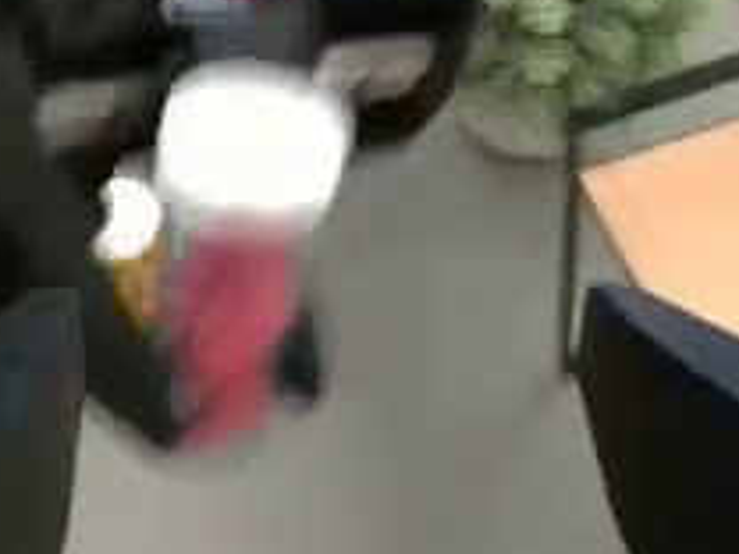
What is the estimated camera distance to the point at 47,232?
18.2 centimetres

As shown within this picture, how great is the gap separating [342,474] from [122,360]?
1.225 feet

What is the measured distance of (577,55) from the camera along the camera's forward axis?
52.7cm

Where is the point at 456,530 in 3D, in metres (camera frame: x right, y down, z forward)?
(0.035, 0.108, 0.519)

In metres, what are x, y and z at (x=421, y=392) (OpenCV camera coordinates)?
(0.022, 0.053, 0.557)

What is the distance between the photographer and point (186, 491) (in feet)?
1.783

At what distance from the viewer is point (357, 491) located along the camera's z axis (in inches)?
21.03

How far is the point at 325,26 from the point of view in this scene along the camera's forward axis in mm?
244

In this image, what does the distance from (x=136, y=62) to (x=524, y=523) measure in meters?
0.344

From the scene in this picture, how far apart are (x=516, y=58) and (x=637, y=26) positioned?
55 millimetres

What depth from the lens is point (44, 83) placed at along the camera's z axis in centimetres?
21.7

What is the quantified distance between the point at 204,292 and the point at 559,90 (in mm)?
399

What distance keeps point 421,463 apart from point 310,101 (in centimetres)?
38.9

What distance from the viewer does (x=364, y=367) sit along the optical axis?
0.568m

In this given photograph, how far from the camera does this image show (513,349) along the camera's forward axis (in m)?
0.563

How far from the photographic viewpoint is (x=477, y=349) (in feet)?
1.855

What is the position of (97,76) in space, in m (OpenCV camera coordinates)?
(-0.054, -0.040, 0.223)

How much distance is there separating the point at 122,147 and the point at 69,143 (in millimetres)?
14
